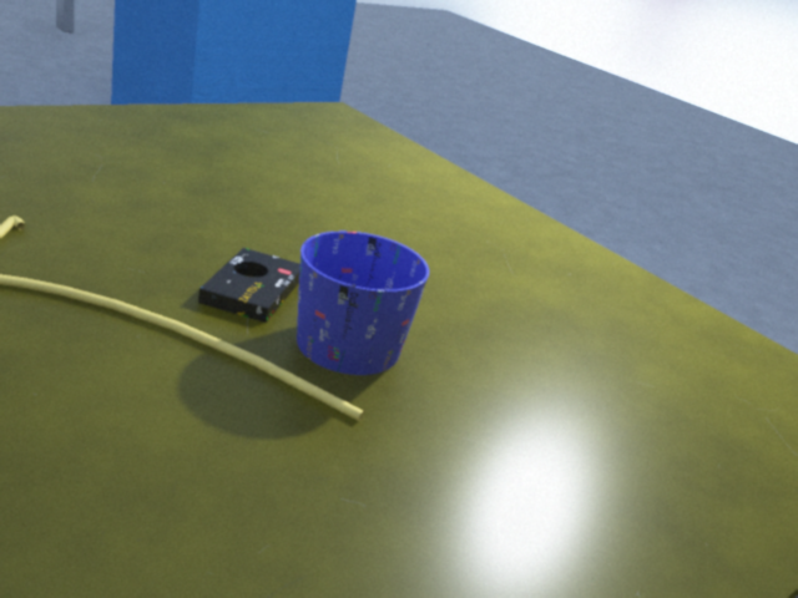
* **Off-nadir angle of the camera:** 63 deg
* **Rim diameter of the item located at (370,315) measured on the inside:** 3.2 in
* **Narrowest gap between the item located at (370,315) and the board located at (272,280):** 0.9 in
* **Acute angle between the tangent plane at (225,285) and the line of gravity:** 90 deg
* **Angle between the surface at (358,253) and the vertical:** 5 deg
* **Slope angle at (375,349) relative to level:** 84 deg
